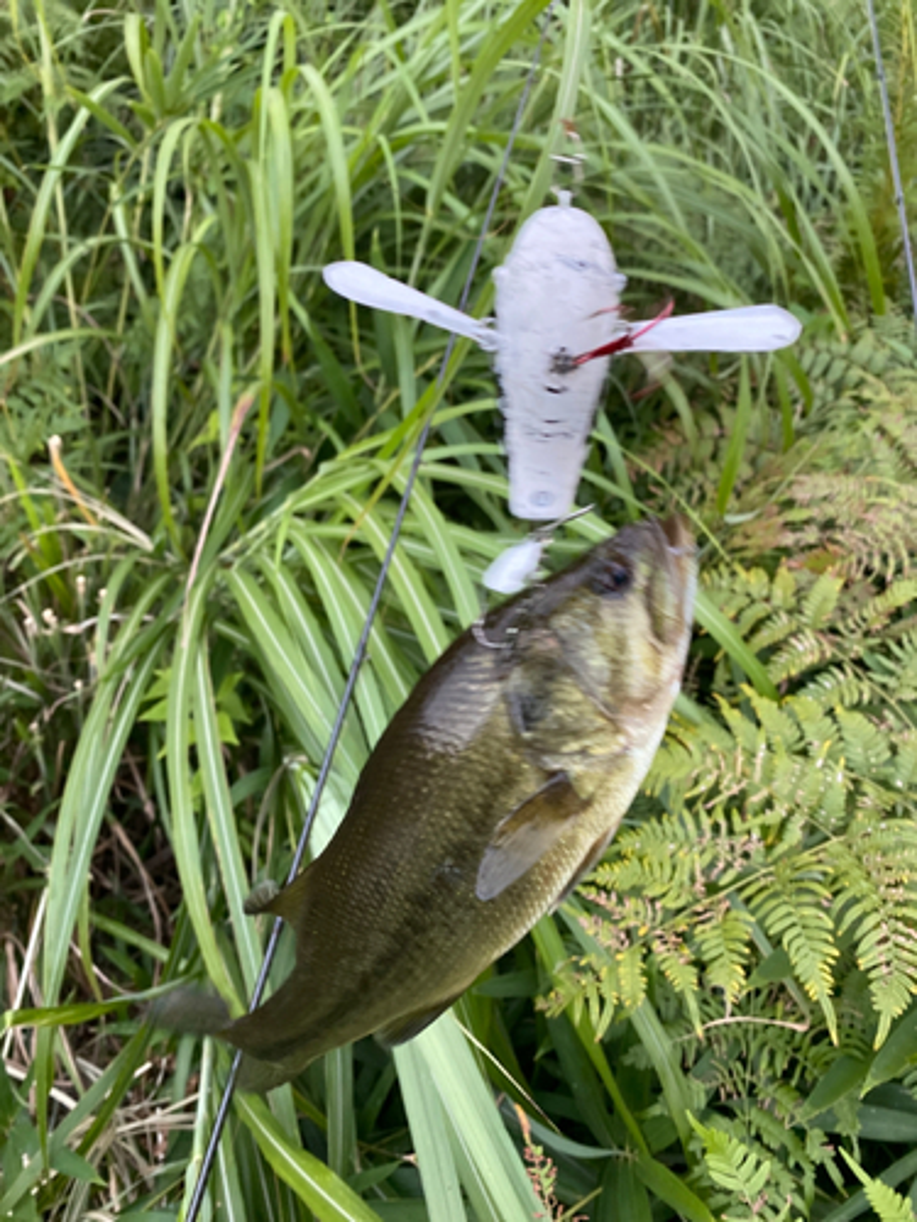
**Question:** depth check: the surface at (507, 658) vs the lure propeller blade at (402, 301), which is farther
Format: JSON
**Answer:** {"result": "surface at (507, 658)"}

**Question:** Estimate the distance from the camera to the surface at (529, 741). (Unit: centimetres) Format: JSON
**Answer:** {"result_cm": 30.7}

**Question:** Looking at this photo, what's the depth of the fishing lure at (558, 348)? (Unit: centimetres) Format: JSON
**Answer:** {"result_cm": 27.3}

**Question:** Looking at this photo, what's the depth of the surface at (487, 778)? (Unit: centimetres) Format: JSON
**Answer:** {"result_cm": 30.8}

